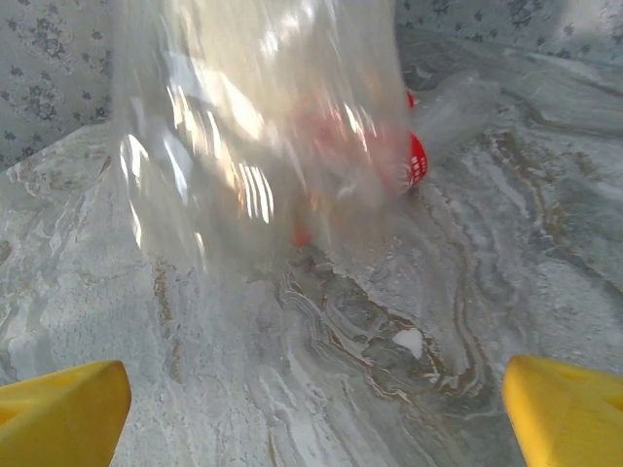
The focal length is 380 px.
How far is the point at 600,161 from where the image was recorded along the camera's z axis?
337mm

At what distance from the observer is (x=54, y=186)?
44.4 cm

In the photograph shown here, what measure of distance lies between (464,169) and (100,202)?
14.88 inches

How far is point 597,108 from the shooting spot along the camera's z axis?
15.09 inches

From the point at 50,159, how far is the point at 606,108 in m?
0.647

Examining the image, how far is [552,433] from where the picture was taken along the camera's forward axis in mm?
77

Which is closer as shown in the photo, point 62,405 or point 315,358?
point 62,405

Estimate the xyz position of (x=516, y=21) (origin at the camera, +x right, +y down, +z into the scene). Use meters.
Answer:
(0.268, -0.279, 0.495)

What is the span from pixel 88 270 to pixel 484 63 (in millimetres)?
503

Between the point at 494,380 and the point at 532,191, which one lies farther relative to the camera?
the point at 532,191

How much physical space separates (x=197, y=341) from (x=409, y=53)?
456 mm

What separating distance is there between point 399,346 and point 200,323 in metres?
0.151

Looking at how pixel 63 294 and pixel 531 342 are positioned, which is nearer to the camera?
pixel 531 342

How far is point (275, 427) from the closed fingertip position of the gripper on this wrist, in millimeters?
169

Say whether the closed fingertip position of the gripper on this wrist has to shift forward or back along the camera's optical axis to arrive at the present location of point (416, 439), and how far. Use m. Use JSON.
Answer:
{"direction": "forward", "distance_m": 0.127}

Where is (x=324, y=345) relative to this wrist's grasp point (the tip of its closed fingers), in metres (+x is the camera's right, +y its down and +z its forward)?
(0.007, 0.043, 0.173)

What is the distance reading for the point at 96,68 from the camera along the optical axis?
0.558 m

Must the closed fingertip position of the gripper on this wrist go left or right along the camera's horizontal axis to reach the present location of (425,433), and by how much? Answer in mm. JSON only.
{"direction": "right", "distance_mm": 65}

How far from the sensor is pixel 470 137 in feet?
1.241

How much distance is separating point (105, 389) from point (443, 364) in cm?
21.3

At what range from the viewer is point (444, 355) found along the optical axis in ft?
0.817

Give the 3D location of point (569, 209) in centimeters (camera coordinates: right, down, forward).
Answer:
(21.0, -2.0, 30.8)

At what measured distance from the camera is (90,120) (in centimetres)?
58.3

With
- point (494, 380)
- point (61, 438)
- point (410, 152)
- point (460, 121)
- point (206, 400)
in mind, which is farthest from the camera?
point (460, 121)

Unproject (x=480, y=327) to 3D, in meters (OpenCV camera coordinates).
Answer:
(0.114, 0.064, 0.257)

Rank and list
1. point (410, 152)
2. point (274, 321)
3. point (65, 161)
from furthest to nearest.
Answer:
point (65, 161)
point (410, 152)
point (274, 321)

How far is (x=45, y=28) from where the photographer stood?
0.495 m
